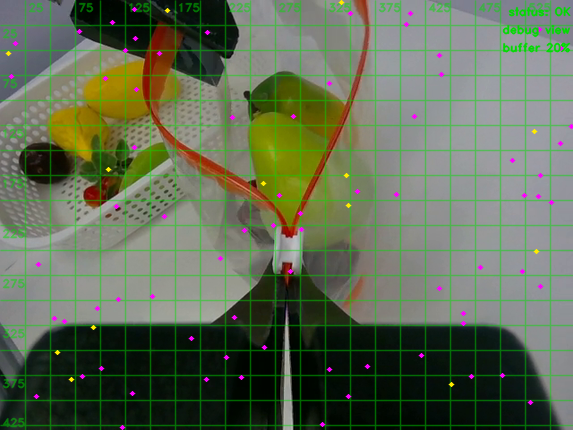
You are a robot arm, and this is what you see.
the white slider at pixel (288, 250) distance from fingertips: 27mm
